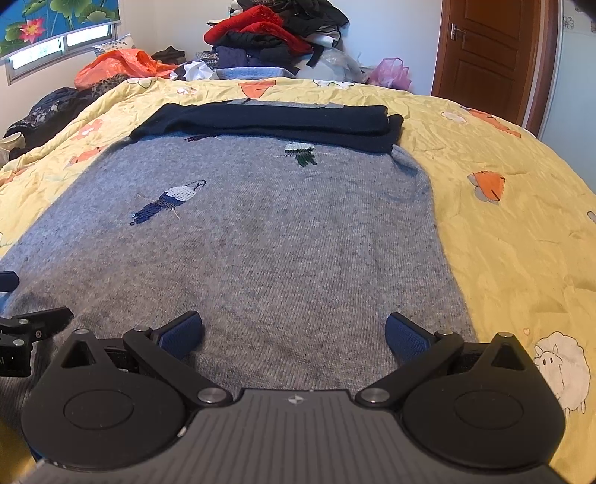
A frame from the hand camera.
camera proximity the surface at column 346, row 461 vs the surface at column 420, row 77: the surface at column 346, row 461
depth margin the surface at column 415, row 33 over the surface at column 416, row 372: 145cm
the surface at column 369, row 260 or the surface at column 378, row 35 farther away: the surface at column 378, row 35
